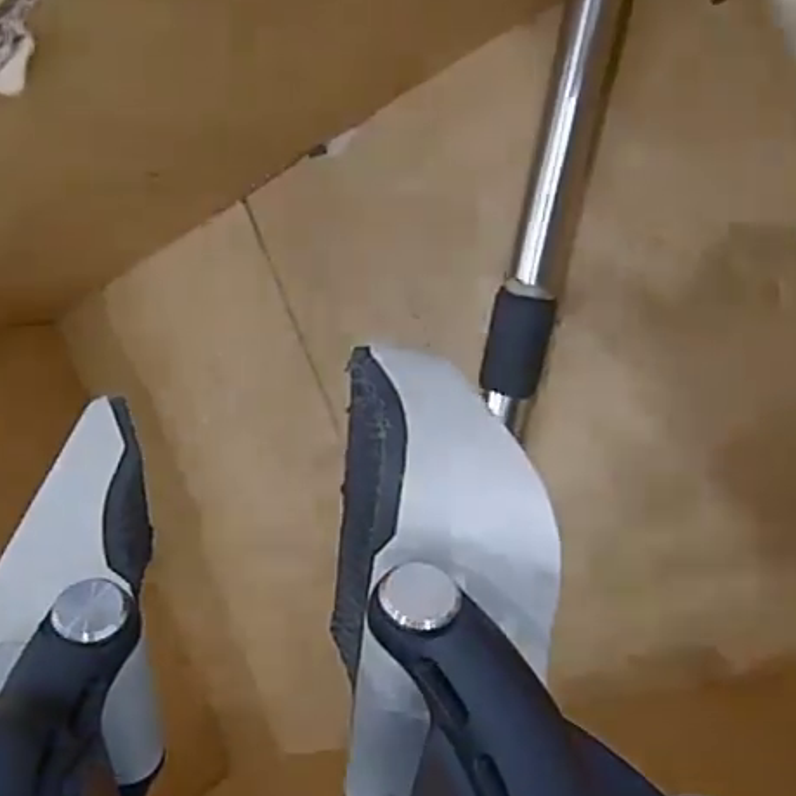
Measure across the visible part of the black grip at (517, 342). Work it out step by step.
Actual size ≈ 3.3 cm
Opposite edges: (505, 394), (529, 292)
Apparent size = √((529 - 505)² + (394 - 292)²) = 105 px
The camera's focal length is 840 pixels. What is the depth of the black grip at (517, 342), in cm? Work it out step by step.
Depth = focal length · actual size / apparent size = 840 · 3.3 / 105 = 26.4 cm
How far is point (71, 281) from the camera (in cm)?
33.6
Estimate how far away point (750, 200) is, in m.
0.24
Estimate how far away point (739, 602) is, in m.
0.26
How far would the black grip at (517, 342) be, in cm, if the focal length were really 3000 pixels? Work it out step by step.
Depth = focal length · actual size / apparent size = 3000 · 3.3 / 105 = 94.3 cm
